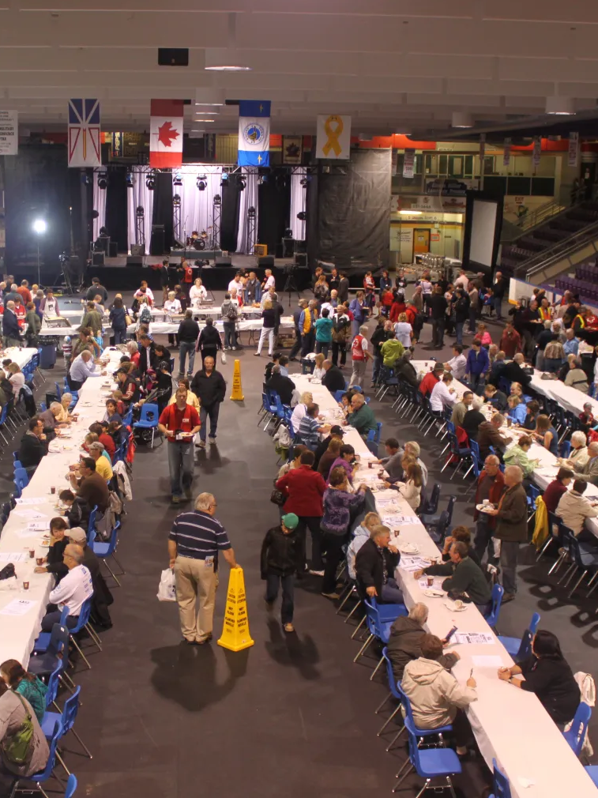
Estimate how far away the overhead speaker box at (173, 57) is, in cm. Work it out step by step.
Opposite edges: (157, 57), (189, 57)
True span: about 31.4 cm
Apparent span = 189 - 157 = 32 px
Focal length: about 960 px
Distance = focal length * true span / apparent span = 960 * 31.4 / 32 = 942.0 cm
